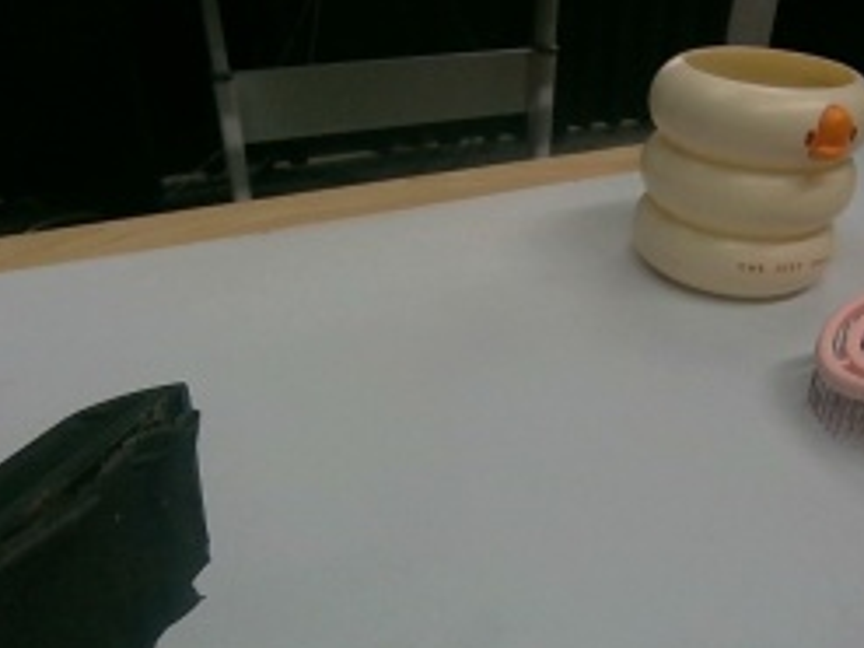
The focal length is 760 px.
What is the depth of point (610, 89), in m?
2.38
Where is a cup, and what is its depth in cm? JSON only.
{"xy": [764, 110], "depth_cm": 31.9}
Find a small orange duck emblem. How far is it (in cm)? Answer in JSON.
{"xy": [830, 138], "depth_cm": 32.0}
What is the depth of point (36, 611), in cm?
6.2
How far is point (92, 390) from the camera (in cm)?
29.4
